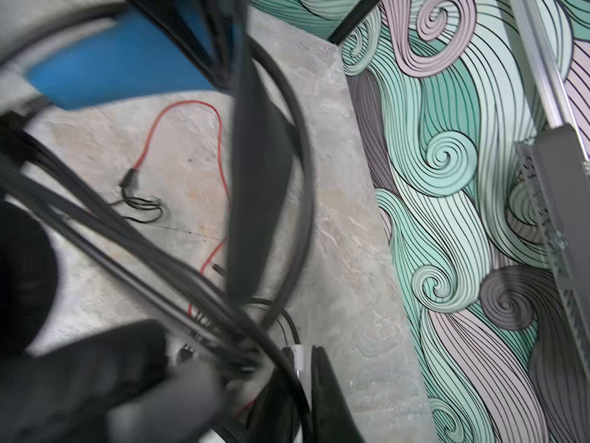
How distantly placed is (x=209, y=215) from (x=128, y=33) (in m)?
0.313

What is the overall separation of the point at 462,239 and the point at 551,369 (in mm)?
273

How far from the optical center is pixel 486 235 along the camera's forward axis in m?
0.534

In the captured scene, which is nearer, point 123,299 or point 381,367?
point 123,299

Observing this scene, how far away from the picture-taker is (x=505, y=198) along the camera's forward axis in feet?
1.648

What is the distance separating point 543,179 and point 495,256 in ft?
0.777

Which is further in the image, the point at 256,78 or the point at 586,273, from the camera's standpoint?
the point at 586,273

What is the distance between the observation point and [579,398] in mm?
445

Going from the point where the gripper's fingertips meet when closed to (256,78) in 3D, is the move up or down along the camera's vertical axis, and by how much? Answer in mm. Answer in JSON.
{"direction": "up", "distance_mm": 108}

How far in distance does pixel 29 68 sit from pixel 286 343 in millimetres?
425

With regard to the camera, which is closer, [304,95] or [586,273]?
[586,273]

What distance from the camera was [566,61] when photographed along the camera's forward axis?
410 mm

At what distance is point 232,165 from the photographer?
0.092 m

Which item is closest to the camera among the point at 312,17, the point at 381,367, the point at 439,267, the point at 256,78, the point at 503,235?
the point at 256,78

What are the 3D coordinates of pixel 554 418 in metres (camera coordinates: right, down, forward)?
(0.509, 0.362, 0.476)

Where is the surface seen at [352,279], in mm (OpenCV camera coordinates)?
(136, 126, 579)

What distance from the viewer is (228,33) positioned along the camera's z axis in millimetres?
104

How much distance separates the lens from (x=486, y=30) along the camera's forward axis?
491 millimetres

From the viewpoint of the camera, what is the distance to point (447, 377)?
62.7 centimetres

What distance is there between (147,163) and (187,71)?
0.293 m

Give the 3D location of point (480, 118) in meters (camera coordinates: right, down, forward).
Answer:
(0.397, -0.207, 0.519)

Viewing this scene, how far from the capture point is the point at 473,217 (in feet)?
1.806

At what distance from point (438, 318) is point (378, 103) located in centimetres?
56.4

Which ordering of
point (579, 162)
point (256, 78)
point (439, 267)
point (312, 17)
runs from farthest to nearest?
point (312, 17) > point (439, 267) > point (579, 162) > point (256, 78)

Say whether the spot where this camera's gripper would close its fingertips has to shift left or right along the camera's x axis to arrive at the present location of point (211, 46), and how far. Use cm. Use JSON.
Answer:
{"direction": "left", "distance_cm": 3.8}

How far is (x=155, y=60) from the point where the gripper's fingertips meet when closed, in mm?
146

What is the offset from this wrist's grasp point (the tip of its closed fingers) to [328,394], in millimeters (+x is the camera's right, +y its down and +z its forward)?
(7, -4, -25)
